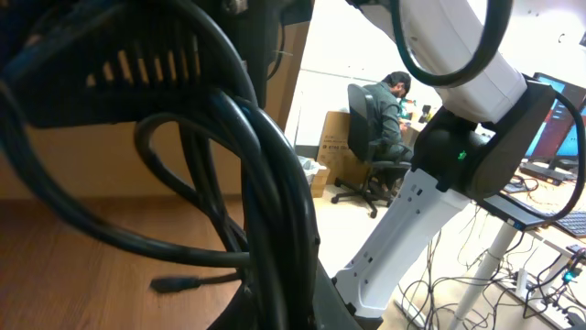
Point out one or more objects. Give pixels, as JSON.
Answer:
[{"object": "thick black strands", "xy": [266, 187]}]

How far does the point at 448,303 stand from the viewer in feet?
5.34

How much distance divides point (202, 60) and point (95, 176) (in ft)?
2.65

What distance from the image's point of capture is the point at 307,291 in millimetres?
66

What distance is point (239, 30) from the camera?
0.344 ft

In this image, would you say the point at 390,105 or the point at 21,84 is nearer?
the point at 21,84

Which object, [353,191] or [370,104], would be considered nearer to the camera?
[370,104]

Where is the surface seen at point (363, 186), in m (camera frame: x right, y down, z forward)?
(0.672, 0.200, 2.846)

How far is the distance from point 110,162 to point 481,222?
245.9cm

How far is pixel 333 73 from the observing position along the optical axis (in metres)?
2.56

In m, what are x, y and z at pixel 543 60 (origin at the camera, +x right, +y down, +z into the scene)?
(2.541, -1.063, 2.991)

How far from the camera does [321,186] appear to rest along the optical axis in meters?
2.71

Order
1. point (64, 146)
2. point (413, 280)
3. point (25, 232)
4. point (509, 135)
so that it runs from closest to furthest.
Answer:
point (509, 135) < point (25, 232) < point (64, 146) < point (413, 280)

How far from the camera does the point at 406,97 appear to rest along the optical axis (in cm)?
264.4

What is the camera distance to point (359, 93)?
2.37m

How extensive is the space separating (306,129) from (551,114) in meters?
1.78

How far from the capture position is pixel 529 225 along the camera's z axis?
101.7 cm

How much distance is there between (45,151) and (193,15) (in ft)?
2.66
